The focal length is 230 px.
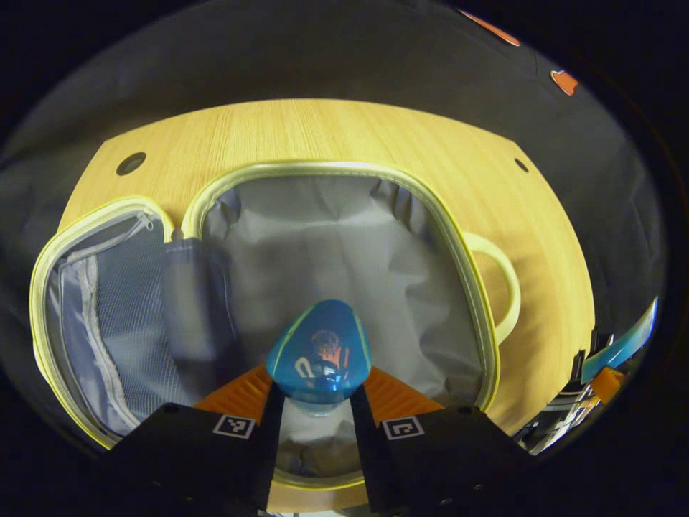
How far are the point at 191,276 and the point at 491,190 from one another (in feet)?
1.575

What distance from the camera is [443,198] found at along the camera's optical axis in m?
0.313

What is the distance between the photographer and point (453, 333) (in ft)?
0.619

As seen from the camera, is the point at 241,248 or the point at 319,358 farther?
the point at 241,248

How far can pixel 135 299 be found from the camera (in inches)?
5.25

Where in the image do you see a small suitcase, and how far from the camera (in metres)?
(362, 243), 0.243 metres

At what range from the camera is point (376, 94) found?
13.81 inches

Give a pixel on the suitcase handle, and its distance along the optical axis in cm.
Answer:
(502, 287), 27.7 cm

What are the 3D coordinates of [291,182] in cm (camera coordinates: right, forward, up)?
(-4.7, 19.8, 8.1)

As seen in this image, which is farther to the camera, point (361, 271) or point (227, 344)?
point (361, 271)

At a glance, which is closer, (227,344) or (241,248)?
(227,344)

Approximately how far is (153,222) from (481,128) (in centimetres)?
75.8

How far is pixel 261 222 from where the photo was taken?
0.221m

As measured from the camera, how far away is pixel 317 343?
0.330 ft

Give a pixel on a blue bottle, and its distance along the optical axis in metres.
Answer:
(319, 352), 0.098 metres

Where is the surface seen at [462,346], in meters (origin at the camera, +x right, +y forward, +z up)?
(0.111, 0.177, -0.090)

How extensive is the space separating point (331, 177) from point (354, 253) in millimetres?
90

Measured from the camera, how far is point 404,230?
24.6 centimetres

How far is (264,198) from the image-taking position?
0.204m

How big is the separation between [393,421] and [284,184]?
8.36 inches
